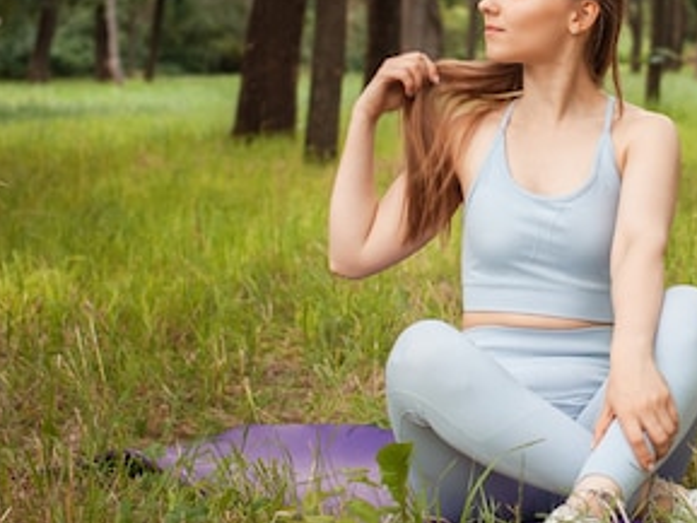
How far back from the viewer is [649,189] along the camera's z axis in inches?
125

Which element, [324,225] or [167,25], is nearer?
[324,225]

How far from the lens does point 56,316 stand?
5511 millimetres

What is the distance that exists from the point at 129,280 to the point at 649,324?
3.40m

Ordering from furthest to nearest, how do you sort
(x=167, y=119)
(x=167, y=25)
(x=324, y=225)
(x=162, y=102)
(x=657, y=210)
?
(x=167, y=25)
(x=162, y=102)
(x=167, y=119)
(x=324, y=225)
(x=657, y=210)

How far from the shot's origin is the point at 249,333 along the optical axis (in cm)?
550

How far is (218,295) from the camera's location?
231 inches

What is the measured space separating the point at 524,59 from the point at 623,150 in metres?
0.34

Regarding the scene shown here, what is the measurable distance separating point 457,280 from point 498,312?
3.13m

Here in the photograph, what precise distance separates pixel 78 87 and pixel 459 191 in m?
29.8

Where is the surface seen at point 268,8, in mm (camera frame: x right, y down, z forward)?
(-836, -2657, 14048)

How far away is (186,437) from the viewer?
14.8ft

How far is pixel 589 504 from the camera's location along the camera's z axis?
2932 millimetres

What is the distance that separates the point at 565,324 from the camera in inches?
131

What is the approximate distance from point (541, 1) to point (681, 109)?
1528 cm

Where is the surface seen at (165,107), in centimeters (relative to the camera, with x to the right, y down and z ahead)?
(-294, -248, 2161)

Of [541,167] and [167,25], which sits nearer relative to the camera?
[541,167]

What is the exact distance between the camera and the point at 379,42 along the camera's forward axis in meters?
16.1

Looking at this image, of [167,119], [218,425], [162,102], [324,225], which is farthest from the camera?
[162,102]

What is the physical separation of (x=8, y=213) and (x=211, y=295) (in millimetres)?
2400

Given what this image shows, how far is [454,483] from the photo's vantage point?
336cm

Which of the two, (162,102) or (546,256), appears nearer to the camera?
(546,256)

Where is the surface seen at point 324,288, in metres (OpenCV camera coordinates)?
(-0.11, 0.12, 6.09)
